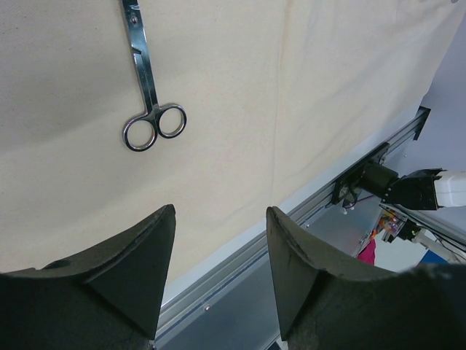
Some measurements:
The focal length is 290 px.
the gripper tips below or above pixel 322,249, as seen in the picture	above
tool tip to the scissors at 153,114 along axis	86mm
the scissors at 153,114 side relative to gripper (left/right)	left
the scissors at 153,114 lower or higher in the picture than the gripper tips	higher
